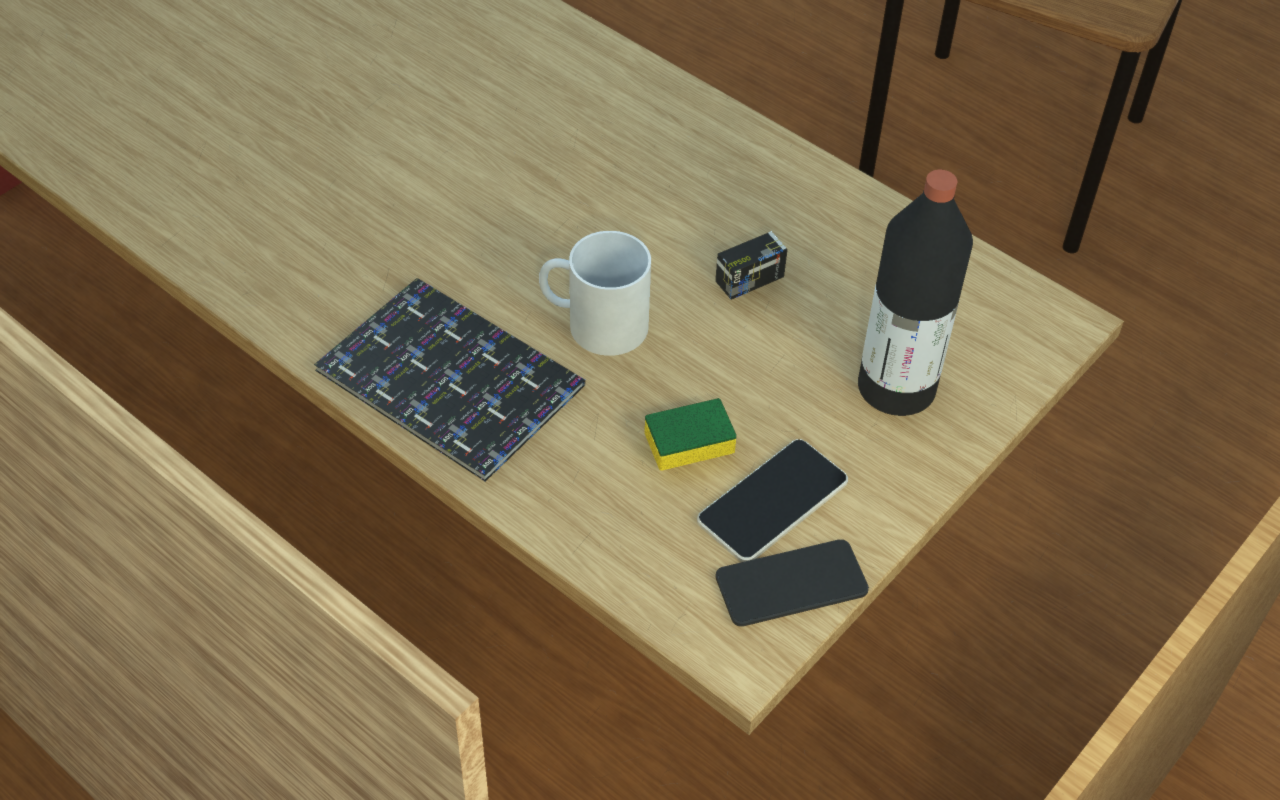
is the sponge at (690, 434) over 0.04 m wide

Yes.

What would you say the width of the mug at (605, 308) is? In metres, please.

Approx. 0.1 m.

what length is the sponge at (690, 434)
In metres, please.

Approx. 0.1 m.

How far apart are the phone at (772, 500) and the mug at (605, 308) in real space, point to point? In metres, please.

Approx. 0.3 m.

